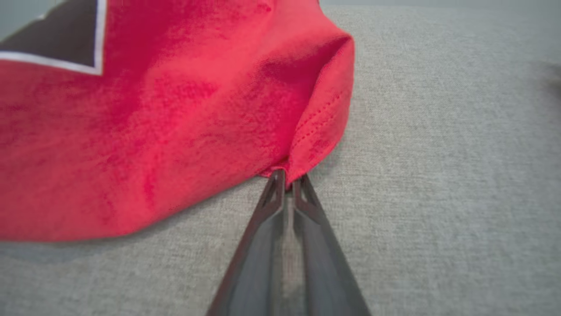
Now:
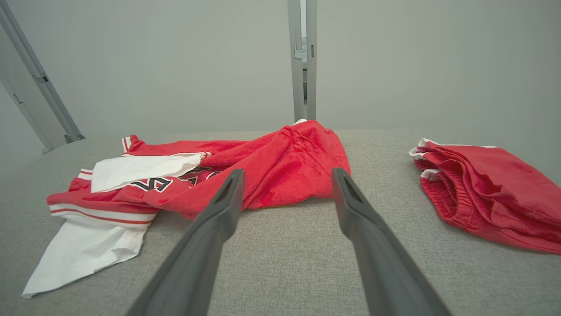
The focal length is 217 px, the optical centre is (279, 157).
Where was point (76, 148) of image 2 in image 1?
out of view
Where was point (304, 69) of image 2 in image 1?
out of view
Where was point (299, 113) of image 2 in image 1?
out of view
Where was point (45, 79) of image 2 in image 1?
out of view
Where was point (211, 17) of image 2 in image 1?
out of view
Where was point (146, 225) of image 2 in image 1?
out of view
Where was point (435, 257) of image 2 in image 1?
out of view
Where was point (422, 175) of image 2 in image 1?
out of view
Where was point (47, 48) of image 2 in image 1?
out of view
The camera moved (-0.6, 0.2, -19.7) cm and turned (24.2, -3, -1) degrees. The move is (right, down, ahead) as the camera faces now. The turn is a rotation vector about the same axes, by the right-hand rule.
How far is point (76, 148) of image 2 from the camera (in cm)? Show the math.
In image 1: out of view, so can't triangulate
Depth ≈ 49.9 cm
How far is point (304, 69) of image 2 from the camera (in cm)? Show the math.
In image 1: out of view, so can't triangulate
Depth ≈ 70.7 cm
